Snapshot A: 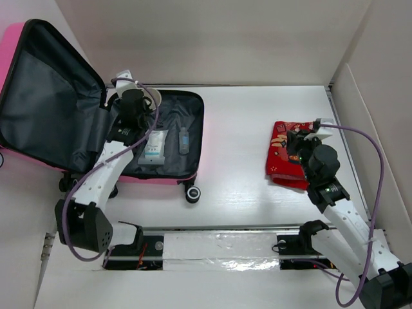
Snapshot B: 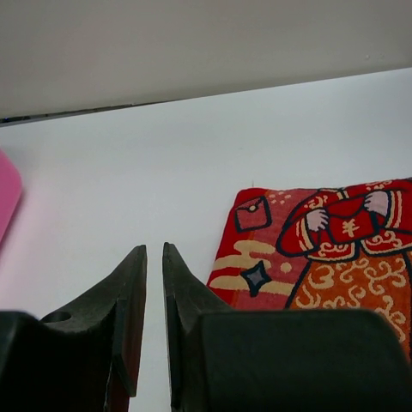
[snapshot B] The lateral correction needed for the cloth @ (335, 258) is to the right.
